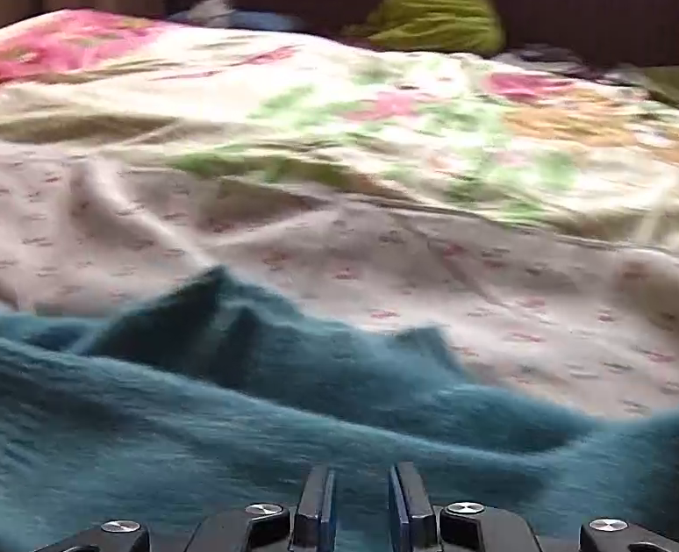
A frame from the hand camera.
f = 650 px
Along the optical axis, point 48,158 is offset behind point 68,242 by ten centimetres.
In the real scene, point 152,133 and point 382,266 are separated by twenty-nine centimetres, point to point.
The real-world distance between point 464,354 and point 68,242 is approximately twenty-seven centimetres.
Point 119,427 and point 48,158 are thirty-five centimetres apart.
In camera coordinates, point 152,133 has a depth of fifty-eight centimetres.
